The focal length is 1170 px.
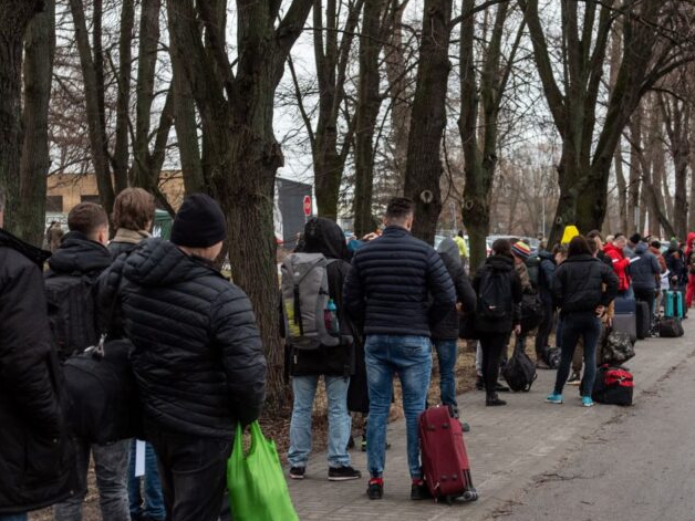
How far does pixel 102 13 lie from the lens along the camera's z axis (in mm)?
19533

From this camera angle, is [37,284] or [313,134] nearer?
[37,284]

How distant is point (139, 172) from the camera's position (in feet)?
70.8

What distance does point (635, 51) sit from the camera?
68.0ft

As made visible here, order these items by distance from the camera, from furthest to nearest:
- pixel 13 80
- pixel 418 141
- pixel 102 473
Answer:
pixel 418 141
pixel 13 80
pixel 102 473

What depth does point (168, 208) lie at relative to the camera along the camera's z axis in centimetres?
1851

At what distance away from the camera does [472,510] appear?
312 inches

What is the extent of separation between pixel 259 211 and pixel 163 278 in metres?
6.58

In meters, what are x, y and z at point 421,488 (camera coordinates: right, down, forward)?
(0.52, 1.62, 8.22)

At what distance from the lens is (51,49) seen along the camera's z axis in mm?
16027

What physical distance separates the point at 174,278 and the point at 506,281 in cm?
835

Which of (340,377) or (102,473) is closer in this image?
(102,473)

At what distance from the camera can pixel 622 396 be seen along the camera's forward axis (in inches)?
514

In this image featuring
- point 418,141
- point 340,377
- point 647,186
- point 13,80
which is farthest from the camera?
point 647,186

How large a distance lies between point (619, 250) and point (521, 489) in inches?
408

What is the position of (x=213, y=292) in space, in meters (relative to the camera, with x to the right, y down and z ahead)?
(-0.57, 0.14, 4.97)

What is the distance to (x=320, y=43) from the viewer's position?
22136 millimetres

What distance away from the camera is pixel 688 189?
6132cm

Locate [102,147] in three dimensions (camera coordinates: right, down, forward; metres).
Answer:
(-3.95, -1.82, 19.22)

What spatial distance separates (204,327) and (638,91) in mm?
18259

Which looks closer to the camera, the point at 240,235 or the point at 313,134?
the point at 240,235

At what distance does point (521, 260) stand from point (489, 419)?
10.7 ft

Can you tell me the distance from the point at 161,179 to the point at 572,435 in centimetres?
1709
